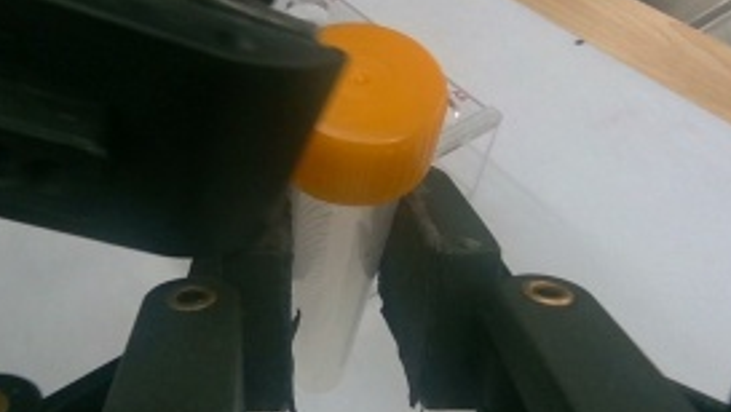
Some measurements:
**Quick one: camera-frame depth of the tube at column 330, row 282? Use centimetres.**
9.6

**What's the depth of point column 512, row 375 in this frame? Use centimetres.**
7.0

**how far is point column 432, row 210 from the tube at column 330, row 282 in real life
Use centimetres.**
2.2

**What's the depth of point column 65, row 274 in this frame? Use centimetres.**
22.1

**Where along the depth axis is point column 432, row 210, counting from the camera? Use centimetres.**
8.6

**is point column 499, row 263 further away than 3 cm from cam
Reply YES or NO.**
YES

